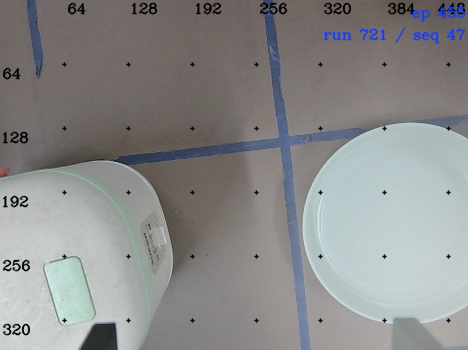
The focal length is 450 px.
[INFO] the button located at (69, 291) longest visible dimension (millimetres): 45
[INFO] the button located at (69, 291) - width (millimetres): 26
